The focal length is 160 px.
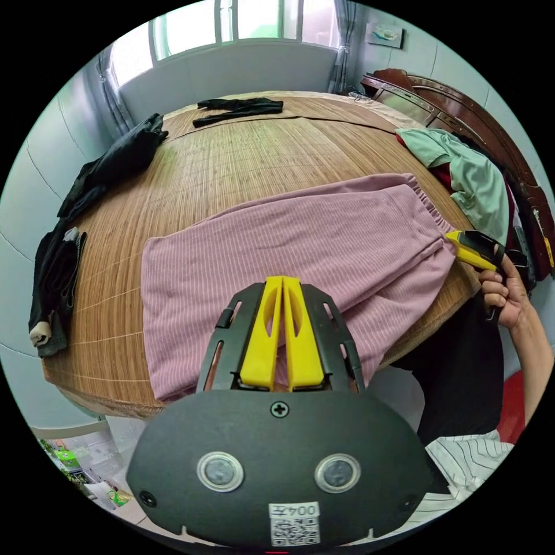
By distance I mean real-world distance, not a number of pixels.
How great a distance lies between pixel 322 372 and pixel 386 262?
19.9 centimetres

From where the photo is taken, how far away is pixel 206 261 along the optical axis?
0.653ft

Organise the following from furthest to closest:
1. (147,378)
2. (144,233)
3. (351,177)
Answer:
(351,177)
(144,233)
(147,378)

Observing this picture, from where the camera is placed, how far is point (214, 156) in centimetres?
33.8

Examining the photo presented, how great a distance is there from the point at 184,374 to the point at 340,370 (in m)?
0.163

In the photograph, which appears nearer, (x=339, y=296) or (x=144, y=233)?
(x=339, y=296)

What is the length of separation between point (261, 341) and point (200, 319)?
11.9cm

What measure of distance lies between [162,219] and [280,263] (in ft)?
0.861

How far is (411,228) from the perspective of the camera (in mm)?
227

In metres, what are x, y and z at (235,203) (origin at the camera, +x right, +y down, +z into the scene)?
(-0.078, -0.145, 0.271)

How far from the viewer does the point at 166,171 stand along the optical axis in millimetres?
328

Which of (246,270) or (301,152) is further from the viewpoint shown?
(301,152)

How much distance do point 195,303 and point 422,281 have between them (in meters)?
0.313

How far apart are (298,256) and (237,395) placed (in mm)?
176

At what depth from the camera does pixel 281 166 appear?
31.9cm

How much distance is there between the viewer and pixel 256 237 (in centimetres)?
21.2

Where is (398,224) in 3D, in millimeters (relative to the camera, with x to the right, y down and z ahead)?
(208, -103, 229)

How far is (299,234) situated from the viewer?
0.215 metres

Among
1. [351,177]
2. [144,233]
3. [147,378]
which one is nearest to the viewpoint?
[147,378]

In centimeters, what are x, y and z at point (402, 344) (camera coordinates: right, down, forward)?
(17.9, 8.8, 18.5)

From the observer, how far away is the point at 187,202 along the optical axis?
278mm

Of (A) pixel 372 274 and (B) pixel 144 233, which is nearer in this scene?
(A) pixel 372 274

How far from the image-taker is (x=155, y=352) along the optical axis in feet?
0.494
